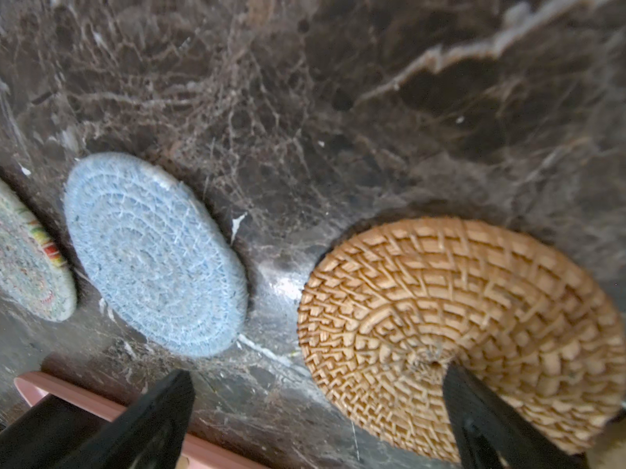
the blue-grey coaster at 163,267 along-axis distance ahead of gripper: 43mm
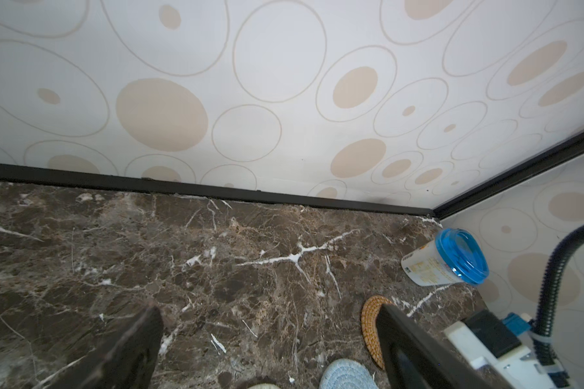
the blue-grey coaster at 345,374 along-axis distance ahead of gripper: 100mm
